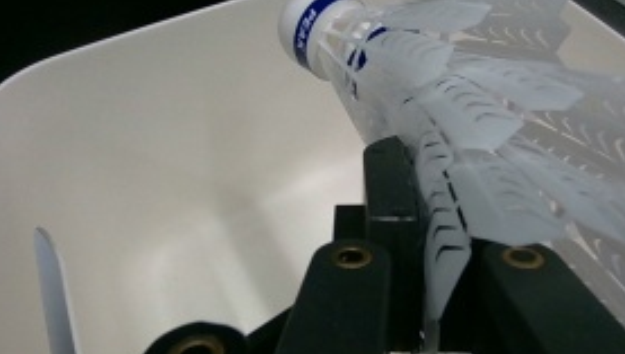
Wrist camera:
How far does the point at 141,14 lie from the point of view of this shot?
114.4 cm

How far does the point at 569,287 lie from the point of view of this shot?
6.0 cm

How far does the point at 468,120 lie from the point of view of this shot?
9.6 cm

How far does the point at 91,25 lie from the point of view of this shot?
112.8 cm

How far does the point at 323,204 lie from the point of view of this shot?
32.7 cm

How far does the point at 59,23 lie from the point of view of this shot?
109.5 cm

